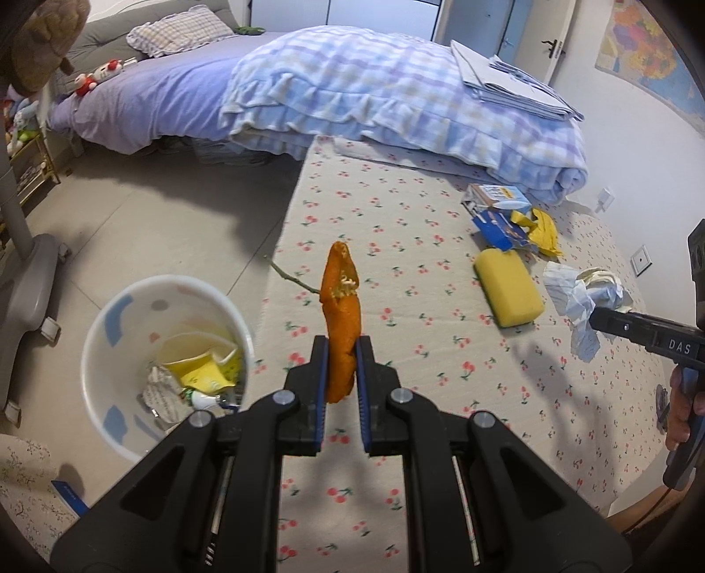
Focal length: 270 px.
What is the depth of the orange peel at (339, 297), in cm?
12.6
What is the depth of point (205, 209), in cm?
71.1
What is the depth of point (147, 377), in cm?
26.5
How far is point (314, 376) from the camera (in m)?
0.089
